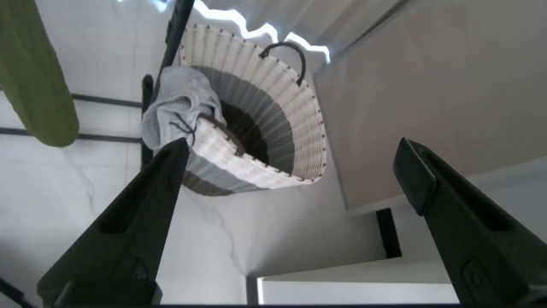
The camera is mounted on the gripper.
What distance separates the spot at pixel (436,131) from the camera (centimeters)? approx. 104.5 cm
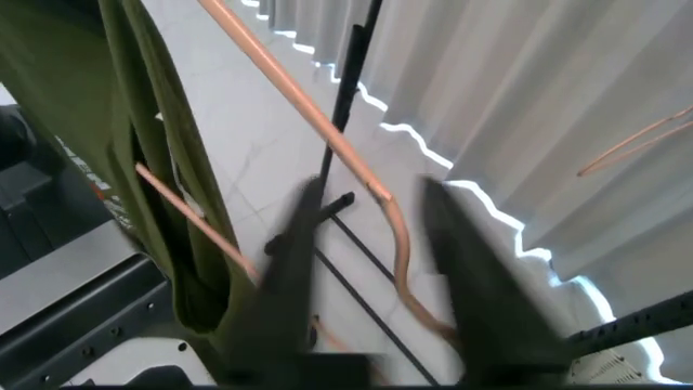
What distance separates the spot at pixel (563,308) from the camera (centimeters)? approx. 127.4 cm
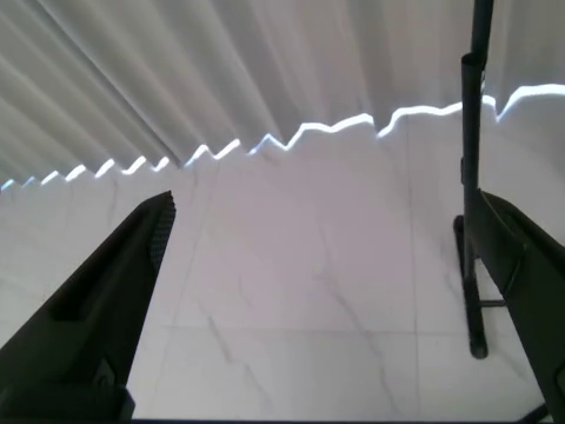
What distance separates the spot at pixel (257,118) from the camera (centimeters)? approx. 152.8 cm
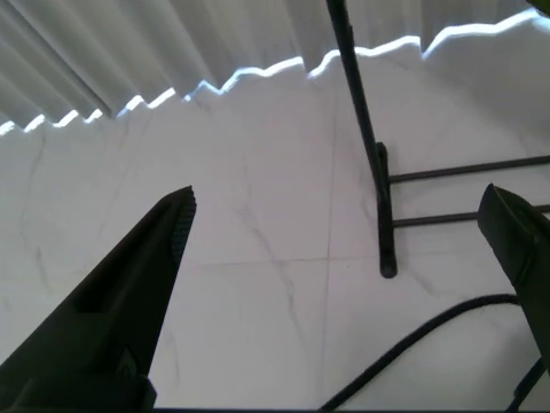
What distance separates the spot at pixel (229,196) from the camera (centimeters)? approx. 120.2 cm
